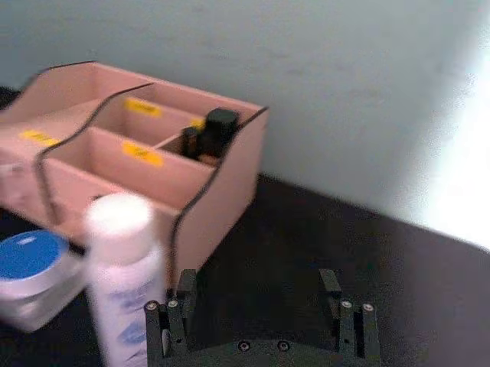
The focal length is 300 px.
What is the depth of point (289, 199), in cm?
44.5
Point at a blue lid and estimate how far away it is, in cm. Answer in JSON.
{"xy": [27, 252], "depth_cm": 23.9}
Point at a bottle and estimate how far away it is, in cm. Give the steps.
Location: (125, 267)
Edges: (88, 282), (163, 278)
Size in pixels = √((163 - 88)² + (282 - 278)²) = 75 px
Physical size ≈ 4.2 cm
Depth = focal length · physical size / size in pixels = 300 · 4.2 / 75 = 16.8 cm
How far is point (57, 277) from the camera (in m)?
0.240
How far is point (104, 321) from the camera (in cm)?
18.6
